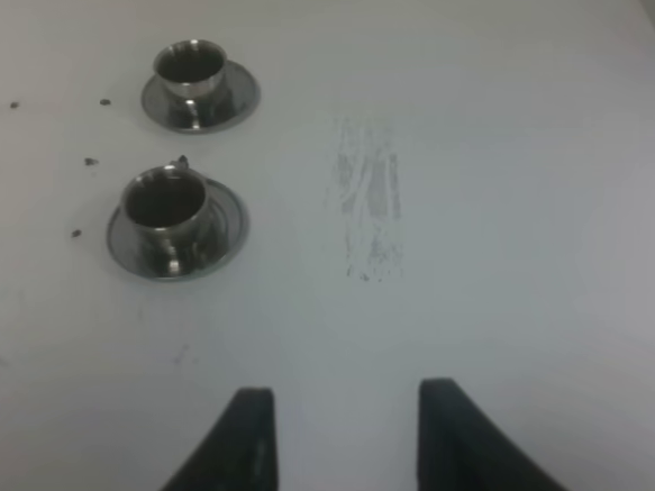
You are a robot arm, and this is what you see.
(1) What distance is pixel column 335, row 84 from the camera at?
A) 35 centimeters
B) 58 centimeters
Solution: B
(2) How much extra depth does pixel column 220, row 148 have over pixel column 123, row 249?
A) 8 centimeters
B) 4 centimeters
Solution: A
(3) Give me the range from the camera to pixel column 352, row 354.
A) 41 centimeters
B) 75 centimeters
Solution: A
